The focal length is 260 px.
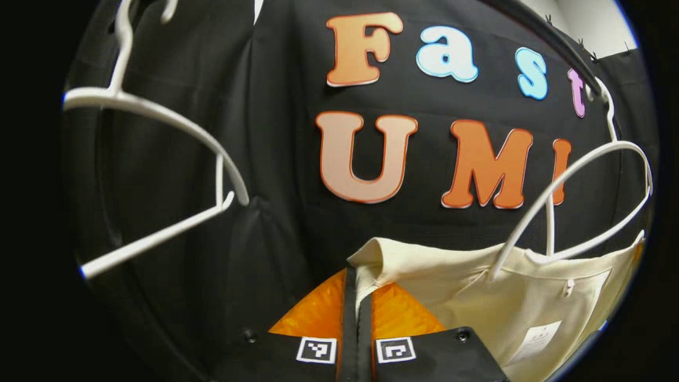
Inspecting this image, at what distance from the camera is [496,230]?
0.723 meters

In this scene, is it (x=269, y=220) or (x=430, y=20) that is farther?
(x=269, y=220)

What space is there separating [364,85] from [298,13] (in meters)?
0.479

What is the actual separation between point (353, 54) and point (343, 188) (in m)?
0.513

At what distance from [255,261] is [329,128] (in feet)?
2.229

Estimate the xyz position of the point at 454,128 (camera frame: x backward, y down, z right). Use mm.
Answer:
(-683, -210, 351)

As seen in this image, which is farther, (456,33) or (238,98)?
(238,98)

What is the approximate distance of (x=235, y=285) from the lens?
92.7 cm

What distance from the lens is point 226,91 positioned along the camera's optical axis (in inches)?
30.40

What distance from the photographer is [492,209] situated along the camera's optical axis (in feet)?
2.349

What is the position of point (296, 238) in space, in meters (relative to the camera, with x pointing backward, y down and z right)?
(-1.000, 0.225, -0.175)

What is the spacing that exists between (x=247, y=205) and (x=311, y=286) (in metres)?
0.511

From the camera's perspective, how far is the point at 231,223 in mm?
951

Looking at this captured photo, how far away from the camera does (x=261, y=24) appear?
807 mm

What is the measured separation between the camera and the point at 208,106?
0.695m

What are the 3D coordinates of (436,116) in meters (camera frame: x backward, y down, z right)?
(-0.693, -0.253, 0.297)

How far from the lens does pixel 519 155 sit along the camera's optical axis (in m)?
0.656

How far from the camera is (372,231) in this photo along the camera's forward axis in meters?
0.845

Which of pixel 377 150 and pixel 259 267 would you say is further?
pixel 259 267

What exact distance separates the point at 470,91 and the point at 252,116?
0.787m

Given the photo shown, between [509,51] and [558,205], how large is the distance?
67.8 cm
